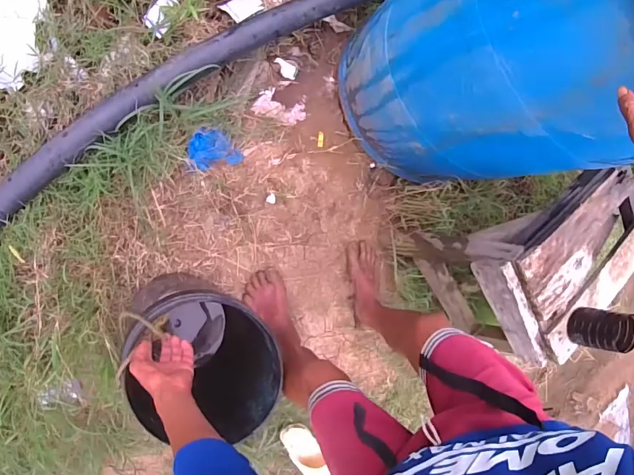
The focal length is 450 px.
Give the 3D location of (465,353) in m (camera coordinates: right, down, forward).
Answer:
(0.237, 0.192, 0.680)

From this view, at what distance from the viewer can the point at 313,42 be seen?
3.787 feet

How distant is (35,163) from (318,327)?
0.847 m

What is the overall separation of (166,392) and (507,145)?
0.770 m

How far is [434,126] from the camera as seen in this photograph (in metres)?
0.873

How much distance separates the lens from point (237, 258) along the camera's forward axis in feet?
3.734

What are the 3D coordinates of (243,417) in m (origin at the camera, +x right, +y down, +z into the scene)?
(-0.159, 0.361, 0.844)

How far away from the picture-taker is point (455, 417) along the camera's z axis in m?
0.590

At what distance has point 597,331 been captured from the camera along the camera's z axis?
32.59 inches

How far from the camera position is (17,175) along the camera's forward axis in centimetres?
82.2

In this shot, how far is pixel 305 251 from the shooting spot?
1.192m

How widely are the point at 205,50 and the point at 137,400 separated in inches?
28.71

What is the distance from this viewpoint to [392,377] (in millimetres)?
1359

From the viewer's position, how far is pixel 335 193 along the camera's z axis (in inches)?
48.68

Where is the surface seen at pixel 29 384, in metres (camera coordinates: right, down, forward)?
(-0.646, 0.321, 0.789)
